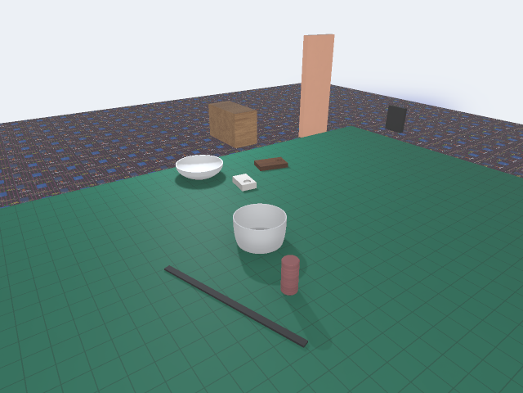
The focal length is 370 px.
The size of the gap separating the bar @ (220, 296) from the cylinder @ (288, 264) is 6 cm.
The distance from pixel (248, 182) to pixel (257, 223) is 19 cm.
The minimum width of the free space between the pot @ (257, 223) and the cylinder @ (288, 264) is 9 cm.
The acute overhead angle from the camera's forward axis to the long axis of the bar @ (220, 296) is 54°.
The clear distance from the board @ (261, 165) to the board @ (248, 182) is 7 cm.
